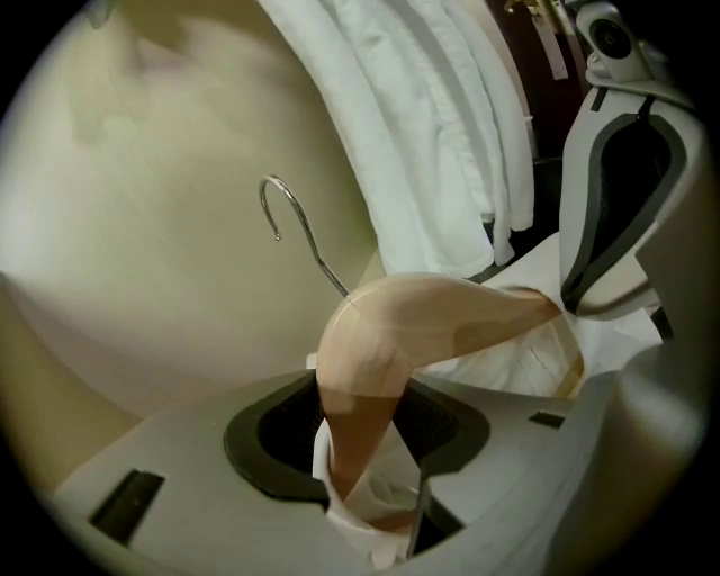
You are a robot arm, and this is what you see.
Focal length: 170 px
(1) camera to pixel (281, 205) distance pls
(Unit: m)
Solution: 0.276 meters
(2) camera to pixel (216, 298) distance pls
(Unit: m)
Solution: 0.203 meters
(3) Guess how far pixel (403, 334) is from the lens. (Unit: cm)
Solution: 8.3 centimeters
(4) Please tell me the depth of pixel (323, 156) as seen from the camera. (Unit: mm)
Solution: 338 millimeters
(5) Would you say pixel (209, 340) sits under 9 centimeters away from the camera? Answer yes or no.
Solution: no
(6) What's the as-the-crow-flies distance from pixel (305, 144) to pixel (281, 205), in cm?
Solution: 16.8 centimeters
